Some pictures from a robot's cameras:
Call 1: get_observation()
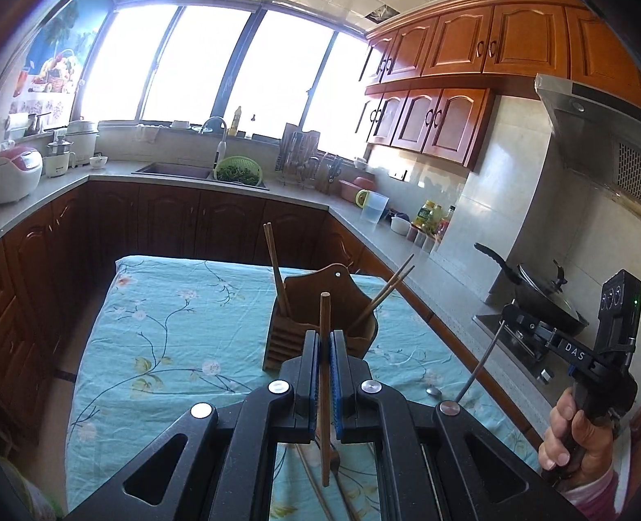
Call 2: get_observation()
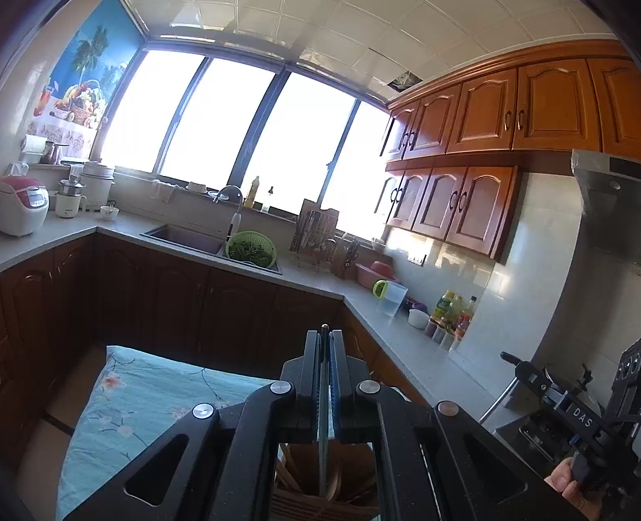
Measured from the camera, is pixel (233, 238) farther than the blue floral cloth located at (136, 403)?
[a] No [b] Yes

b

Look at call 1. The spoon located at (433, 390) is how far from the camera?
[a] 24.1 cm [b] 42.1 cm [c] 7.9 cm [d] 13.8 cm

b

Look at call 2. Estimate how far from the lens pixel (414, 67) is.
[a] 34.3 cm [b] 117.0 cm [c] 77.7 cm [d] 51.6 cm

b

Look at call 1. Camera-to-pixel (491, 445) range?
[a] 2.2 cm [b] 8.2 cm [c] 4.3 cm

c

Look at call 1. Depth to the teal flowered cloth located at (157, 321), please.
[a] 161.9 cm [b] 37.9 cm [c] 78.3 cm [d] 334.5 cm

b

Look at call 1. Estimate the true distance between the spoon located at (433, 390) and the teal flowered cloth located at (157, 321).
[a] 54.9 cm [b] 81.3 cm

a

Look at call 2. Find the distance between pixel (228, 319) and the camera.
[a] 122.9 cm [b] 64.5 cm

a

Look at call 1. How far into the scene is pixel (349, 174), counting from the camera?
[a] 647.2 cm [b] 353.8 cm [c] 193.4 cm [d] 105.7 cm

c

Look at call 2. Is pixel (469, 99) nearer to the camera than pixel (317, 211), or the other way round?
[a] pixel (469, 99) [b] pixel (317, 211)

a

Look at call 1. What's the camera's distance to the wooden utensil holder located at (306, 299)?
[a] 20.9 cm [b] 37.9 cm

b

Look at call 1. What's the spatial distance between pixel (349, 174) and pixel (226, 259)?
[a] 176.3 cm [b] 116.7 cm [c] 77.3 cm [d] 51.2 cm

b

